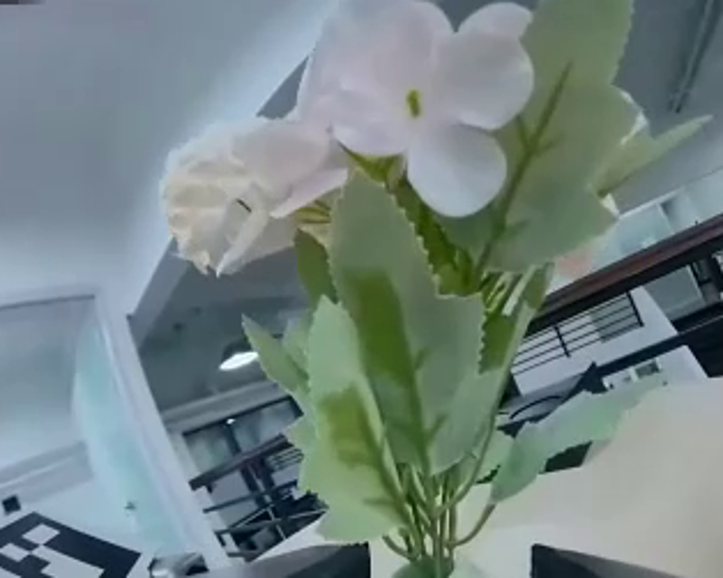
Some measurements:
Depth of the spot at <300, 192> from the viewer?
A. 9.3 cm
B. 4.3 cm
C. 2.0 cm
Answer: A
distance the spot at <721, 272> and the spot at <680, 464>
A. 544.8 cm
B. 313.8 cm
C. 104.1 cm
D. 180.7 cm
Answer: A
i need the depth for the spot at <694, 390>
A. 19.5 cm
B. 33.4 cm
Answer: B
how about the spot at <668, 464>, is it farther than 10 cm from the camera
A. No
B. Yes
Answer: B
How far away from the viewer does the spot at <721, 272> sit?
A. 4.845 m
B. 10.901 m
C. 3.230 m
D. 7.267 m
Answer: C
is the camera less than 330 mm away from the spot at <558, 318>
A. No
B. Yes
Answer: A
